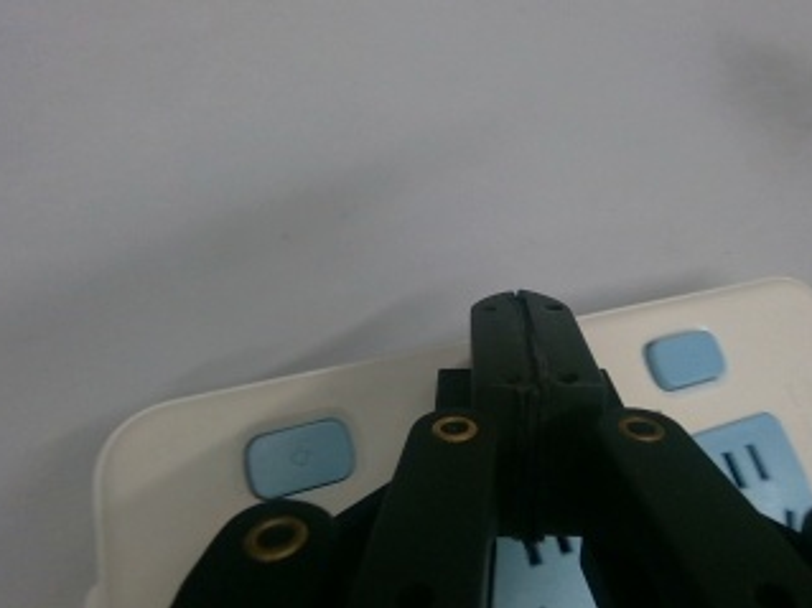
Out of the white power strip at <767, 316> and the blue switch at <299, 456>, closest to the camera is the blue switch.
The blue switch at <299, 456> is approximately 1.1 centimeters in width.
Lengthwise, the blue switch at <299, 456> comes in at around 1.9 centimeters.
